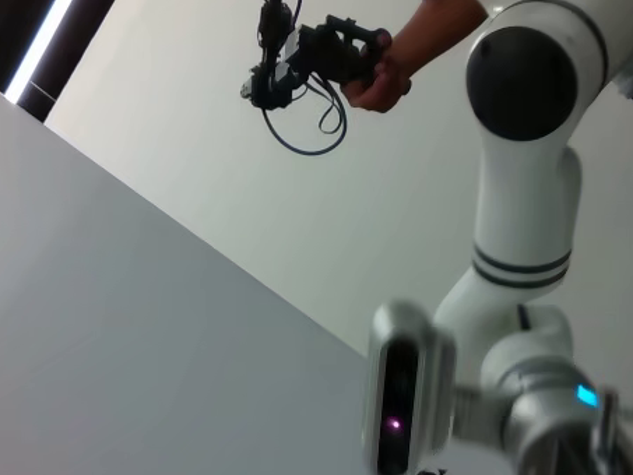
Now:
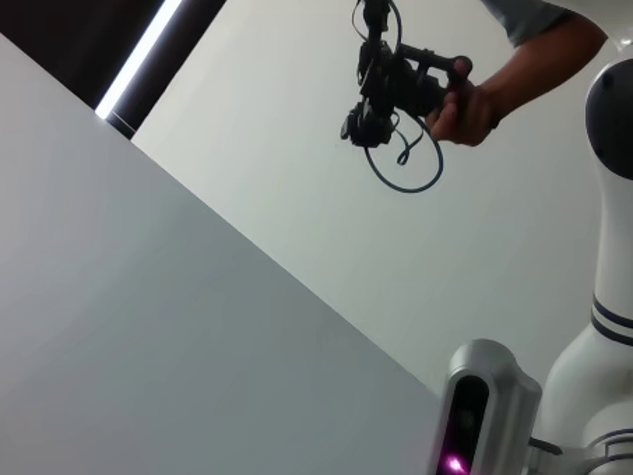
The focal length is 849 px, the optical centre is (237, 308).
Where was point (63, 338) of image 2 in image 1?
out of view
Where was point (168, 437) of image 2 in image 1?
[102, 415]
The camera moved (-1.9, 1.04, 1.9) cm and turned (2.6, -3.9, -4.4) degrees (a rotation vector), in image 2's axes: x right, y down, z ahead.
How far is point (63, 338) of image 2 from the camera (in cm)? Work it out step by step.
Match in image 1: out of view, so can't triangulate
Estimated depth ≈ 92.7 cm
